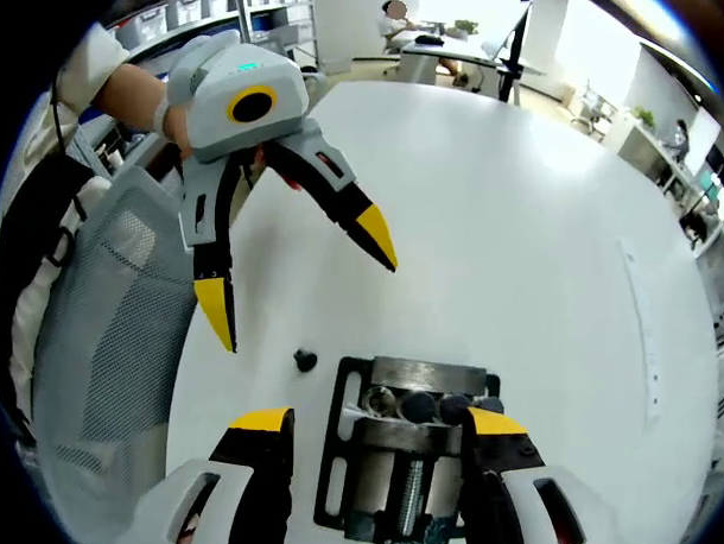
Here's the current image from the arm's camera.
Query: Which of these is closer to the viewer: pixel (315, 438) or pixel (235, 250)?
Result: pixel (315, 438)
Query: please estimate depth for pixel (324, 278)
Give it in cm. No need to be exact.
Result: 24
Query: Can you tell if pixel (465, 137) is closer to the camera than pixel (325, 253)? Answer yes or no.
Result: no
Query: What's the camera depth reading for pixel (194, 181)? Give it in cm. No need to be exact.
Result: 13
Query: Give the depth of pixel (553, 454) relative to the camera. Give it in cm. No need to be exact.
Result: 14
Query: What's the distance between pixel (553, 454) and pixel (465, 137)? Give it in cm. No need to be exact.
Result: 47
